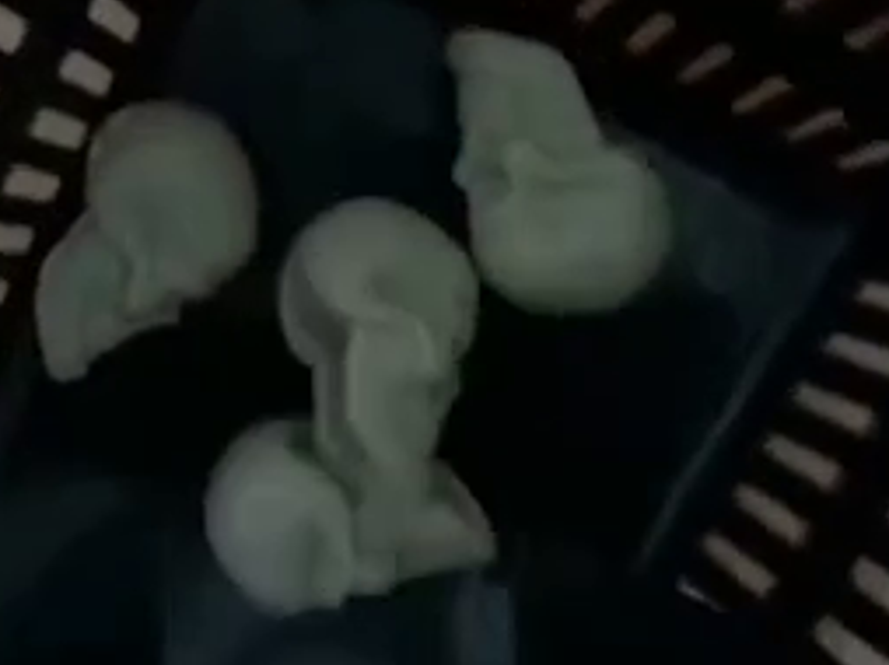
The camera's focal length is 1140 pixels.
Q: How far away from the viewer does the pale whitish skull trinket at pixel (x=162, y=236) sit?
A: Approx. 4.9 in
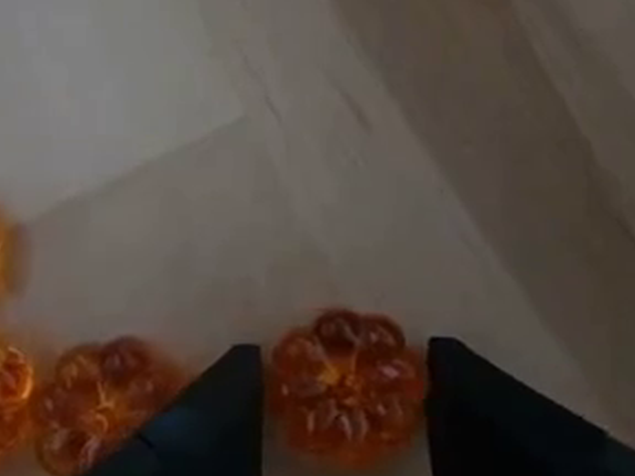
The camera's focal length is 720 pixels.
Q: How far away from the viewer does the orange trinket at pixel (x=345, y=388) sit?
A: Approx. 4.1 in
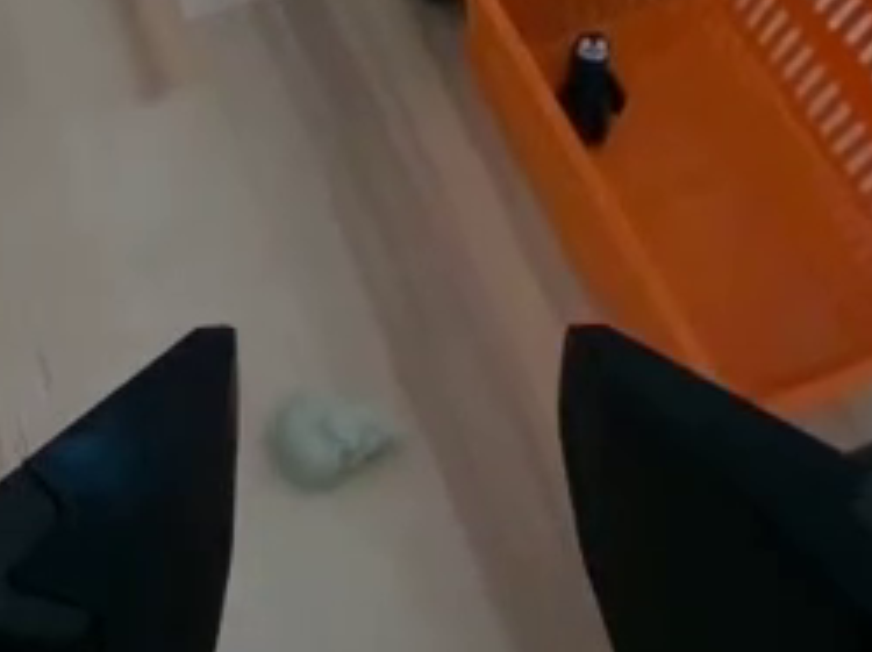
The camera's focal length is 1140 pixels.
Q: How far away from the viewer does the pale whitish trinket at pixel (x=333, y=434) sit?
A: Approx. 11.6 in
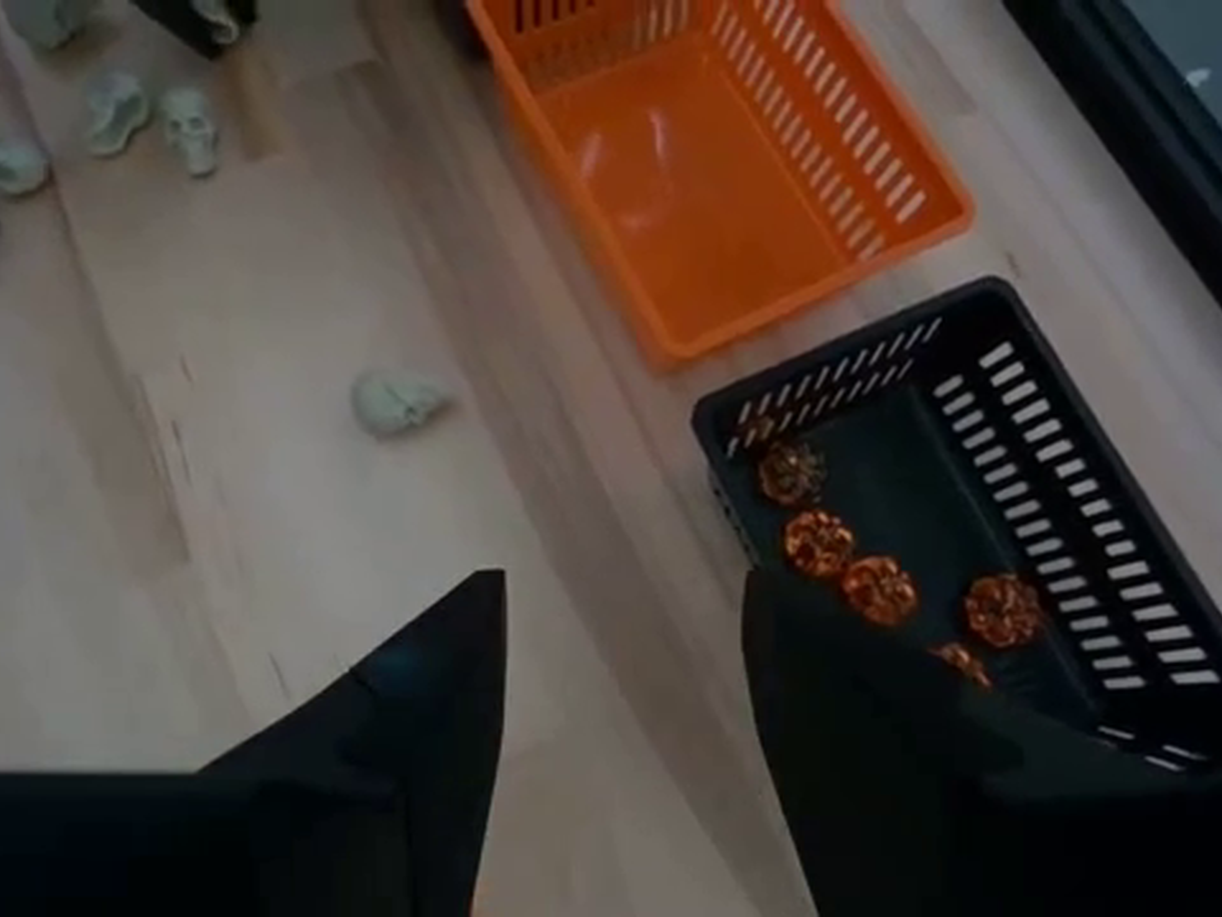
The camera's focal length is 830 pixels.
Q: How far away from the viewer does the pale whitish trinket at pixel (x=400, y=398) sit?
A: Approx. 11.2 in
